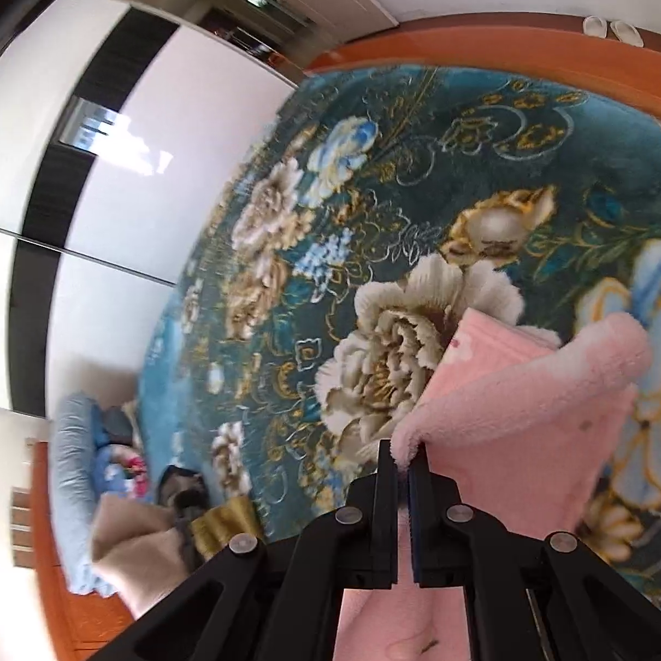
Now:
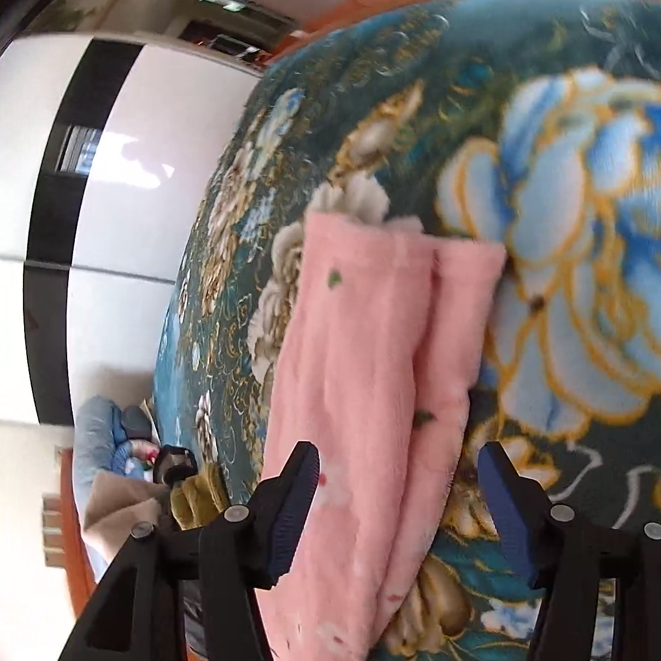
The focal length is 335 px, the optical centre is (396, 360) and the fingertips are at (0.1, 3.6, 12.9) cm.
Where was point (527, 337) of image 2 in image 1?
[636, 445]
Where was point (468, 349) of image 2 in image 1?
[606, 453]
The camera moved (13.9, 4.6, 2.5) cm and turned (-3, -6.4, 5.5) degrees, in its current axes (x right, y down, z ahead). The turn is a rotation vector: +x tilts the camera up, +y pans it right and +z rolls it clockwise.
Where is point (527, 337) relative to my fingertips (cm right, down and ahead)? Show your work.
In image 1: (636, 445)
Lens distortion: too large to triangulate
Estimated depth ≈ 15.0 cm
Right of the camera ≈ 6.2 cm
Down from the camera ≈ -1.1 cm
Offset = (right, down, depth) − fingertips = (6.2, -1.1, 15.0) − (0.1, 3.6, 12.9) = (6.1, -4.7, 2.1) cm
Between the fingers? no
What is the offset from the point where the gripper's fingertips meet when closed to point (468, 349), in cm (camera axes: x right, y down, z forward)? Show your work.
In image 1: (606, 453)
Lens distortion: too large to triangulate
Estimated depth ≈ 16.4 cm
Right of the camera = (x − centre x) × depth ÷ focal length = (468 − 396) × 16.4 ÷ 335 = 3.5 cm
Down from the camera = (y − centre y) × depth ÷ focal length = (349 − 360) × 16.4 ÷ 335 = -0.5 cm
Offset = (right, down, depth) − fingertips = (3.5, -0.5, 16.4) − (0.1, 3.6, 12.9) = (3.4, -4.1, 3.5) cm
Between the fingers? no
